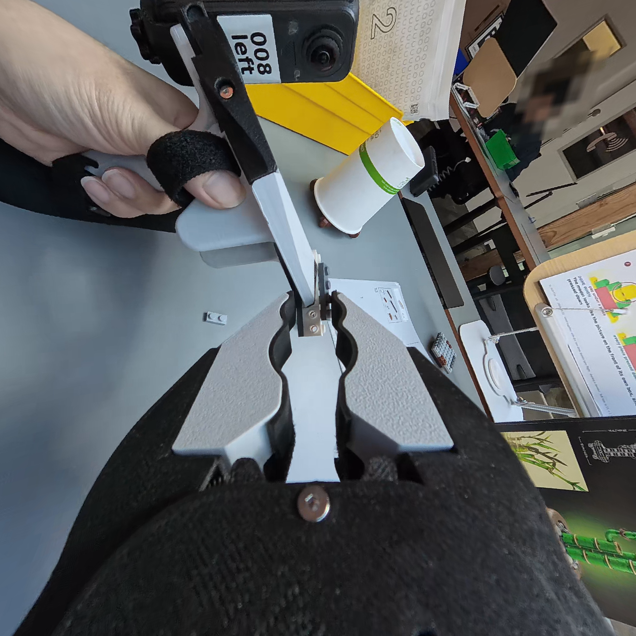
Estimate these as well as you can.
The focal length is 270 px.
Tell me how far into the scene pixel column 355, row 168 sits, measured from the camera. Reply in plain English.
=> Maybe 11.9 in.
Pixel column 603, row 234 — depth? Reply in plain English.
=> Around 78.3 in.
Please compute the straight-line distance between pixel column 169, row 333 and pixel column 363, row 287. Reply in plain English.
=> It comes to 9.8 in.
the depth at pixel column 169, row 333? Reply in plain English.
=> It's roughly 7.7 in from the lens.
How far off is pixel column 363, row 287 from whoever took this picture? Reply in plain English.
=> About 14.5 in from the camera.
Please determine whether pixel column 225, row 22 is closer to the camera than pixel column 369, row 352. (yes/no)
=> no
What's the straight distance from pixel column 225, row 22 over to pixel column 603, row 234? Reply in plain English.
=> Roughly 113.8 in.
